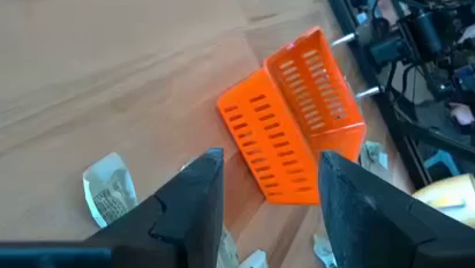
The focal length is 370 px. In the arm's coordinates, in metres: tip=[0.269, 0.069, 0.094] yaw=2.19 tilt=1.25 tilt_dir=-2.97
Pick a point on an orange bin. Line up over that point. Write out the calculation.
Orange bin: at (289, 128)
Where the gripper would land: (74, 243)
Offset right in the picture ~ 0.092 m
Offset up in the picture ~ 0.087 m
Picture right, in the arm's axes = (cos(yaw), sin(yaw)) = (cos(2.19), sin(2.19)) = (-0.580, 0.814)
Picture up, in the arm's axes = (-sin(yaw), cos(yaw)) = (-0.814, -0.580)
Move = offset right * picture right + offset up * picture up = 0.092 * (-0.580, 0.814) + 0.087 * (-0.814, -0.580) = (-0.124, 0.024) m
Target = tip + move = (0.269, 0.069) + (-0.124, 0.024) = (0.145, 0.093) m
Distance to move = sqrt((-0.124)**2 + 0.024**2) = 0.126 m
Lined up before moving (within 0.02 m)? 0.126 >= 0.02, so no
